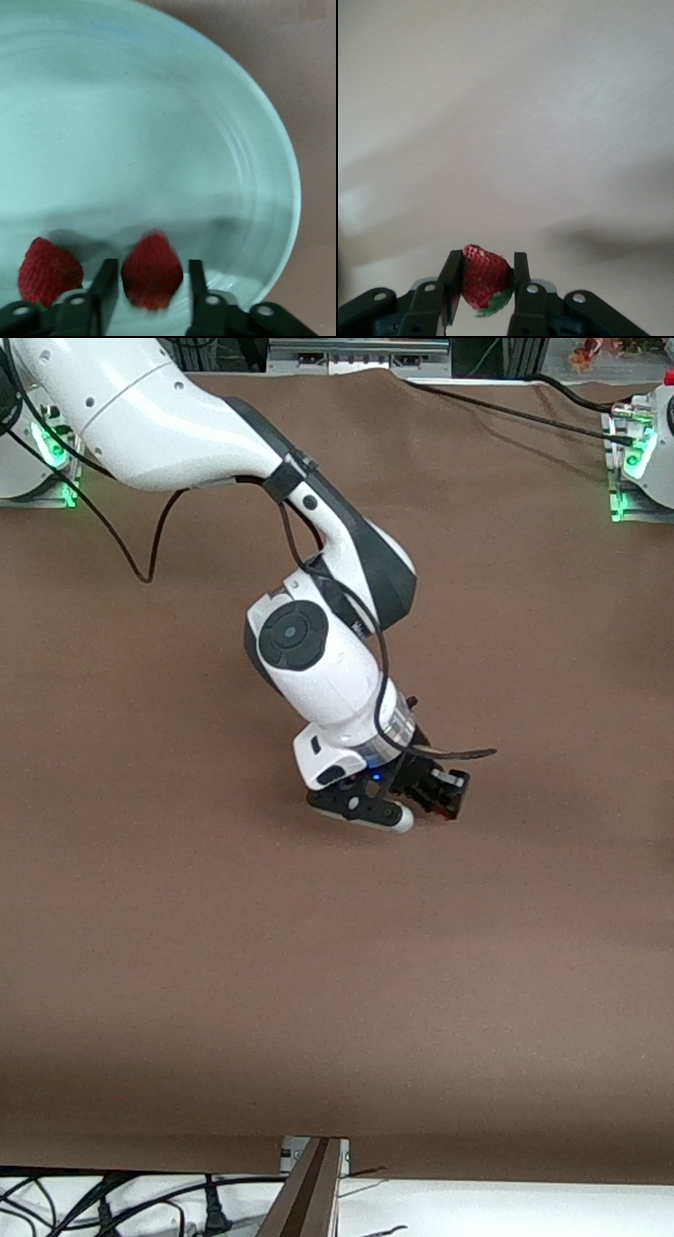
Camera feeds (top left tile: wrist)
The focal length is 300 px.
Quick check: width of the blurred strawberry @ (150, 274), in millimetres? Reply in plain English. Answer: My estimate is 29 mm.
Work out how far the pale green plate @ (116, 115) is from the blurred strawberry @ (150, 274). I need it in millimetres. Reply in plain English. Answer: It comes to 74 mm.
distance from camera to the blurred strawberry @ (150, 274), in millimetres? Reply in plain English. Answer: 138 mm.
